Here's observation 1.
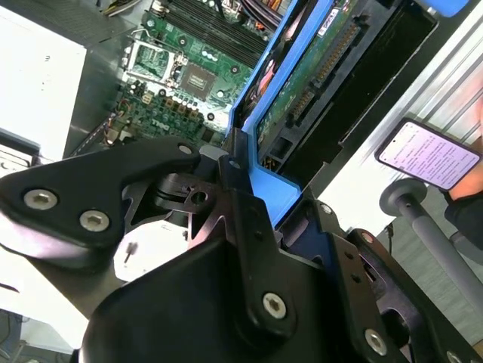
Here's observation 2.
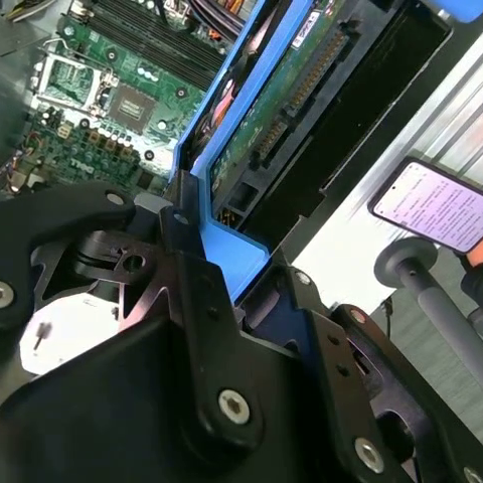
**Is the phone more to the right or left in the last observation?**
right

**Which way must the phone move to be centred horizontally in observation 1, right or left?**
left

